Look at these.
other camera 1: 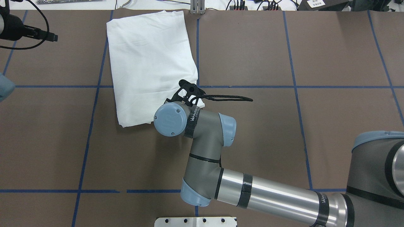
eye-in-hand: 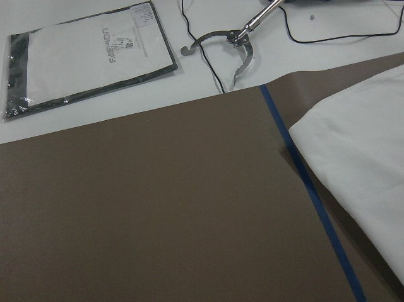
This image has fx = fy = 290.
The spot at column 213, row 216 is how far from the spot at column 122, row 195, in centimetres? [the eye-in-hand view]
11.7 centimeters
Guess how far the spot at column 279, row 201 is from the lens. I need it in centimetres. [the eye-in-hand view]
35.2 centimeters.
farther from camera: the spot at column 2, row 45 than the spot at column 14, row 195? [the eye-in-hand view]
yes
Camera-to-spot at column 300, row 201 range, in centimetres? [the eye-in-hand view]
That's 35.2 centimeters.
